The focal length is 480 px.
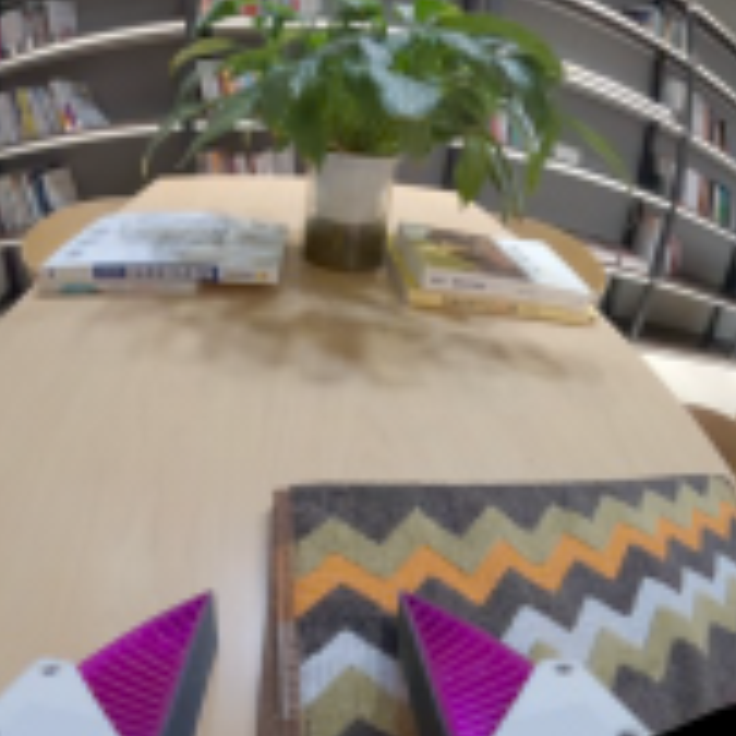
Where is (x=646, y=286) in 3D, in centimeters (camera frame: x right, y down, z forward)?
(143.9, -44.5, 211.5)

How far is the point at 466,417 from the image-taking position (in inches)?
13.10

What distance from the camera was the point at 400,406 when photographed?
1.095ft

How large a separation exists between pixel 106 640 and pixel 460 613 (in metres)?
0.158

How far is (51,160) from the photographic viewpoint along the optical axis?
166.7 centimetres

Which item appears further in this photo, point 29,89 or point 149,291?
point 29,89

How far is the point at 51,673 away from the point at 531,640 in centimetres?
18.6

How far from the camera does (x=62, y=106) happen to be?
4.544ft

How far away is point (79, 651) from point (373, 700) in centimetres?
13.0

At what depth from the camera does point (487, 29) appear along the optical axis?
0.408m

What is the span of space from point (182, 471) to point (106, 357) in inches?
5.92

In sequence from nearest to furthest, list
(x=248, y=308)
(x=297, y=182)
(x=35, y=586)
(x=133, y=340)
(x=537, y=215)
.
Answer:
(x=35, y=586)
(x=133, y=340)
(x=248, y=308)
(x=297, y=182)
(x=537, y=215)

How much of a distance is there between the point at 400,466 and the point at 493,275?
27.2cm

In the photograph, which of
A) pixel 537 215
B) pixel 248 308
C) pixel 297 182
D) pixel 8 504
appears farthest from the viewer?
pixel 537 215

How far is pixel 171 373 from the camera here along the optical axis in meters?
0.331

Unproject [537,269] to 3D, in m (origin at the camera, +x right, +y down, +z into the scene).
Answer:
(0.196, -0.114, 0.518)

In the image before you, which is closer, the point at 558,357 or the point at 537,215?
the point at 558,357

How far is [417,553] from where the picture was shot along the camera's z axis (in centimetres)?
21.2

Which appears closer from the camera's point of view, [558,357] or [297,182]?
[558,357]

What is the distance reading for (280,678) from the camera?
15.3 centimetres

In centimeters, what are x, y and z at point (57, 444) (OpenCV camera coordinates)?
(-19.7, 4.6, 25.5)

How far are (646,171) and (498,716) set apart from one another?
265.5cm

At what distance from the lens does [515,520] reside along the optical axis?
23.7 centimetres
